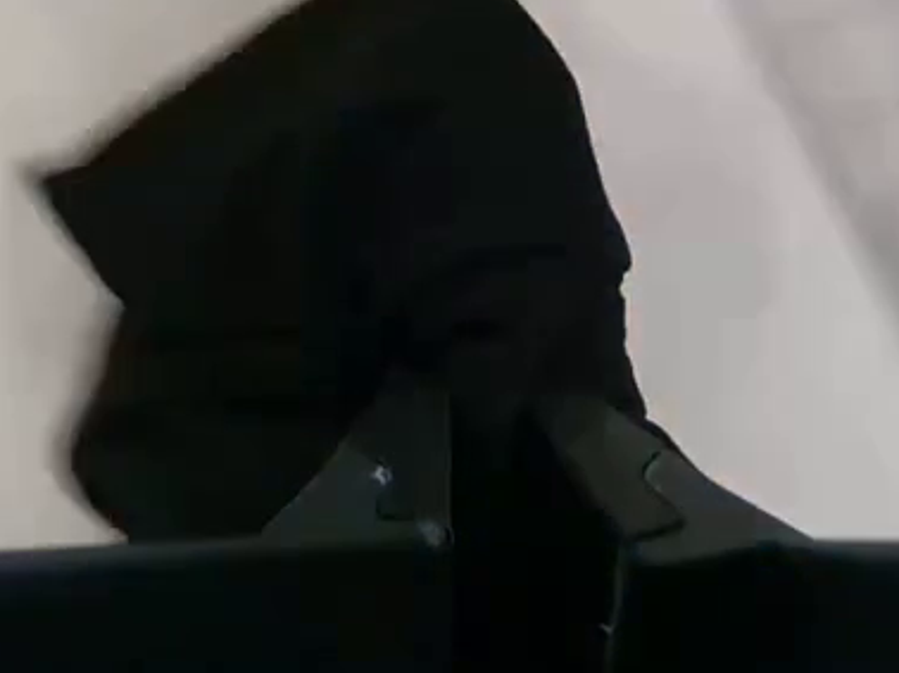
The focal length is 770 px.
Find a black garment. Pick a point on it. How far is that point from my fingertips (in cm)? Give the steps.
Where the fingertips would meet: at (505, 387), depth ≈ 10.9 cm
Black garment: at (343, 224), depth ≈ 14.7 cm
Ahead = object depth − fingertip depth = 14.7 − 10.9 = 3.8 cm
Right of the fingertips ≈ -2.7 cm
Down from the fingertips ≈ -2.4 cm
Distance = √(ahead² + right² + down²) = √(3.8² + (-2.7)² + (-2.4)²) = 5.2 cm
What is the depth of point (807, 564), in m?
0.037
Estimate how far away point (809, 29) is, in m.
0.203
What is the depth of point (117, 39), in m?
0.179
